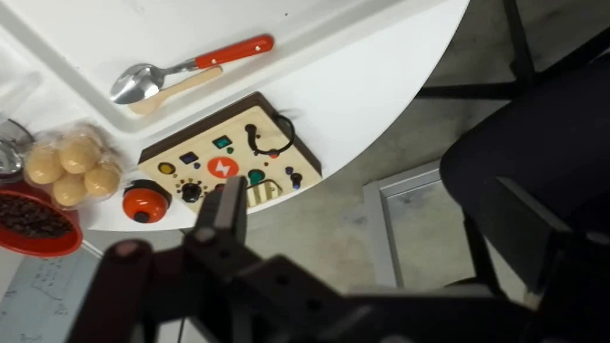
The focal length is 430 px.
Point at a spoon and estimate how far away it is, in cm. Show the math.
Pixel: (140, 81)
Edge pixels: (110, 91), (273, 40)
Size in pixels = sqrt((273 - 110)^2 + (91 - 40)^2) = 171 px
Actual size: about 18.2 cm
Depth = focal length * actual size / size in pixels = 430 * 18.2 / 171 = 45.8 cm
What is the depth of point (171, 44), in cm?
44.7
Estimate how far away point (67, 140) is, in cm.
53.6
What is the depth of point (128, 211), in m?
0.592
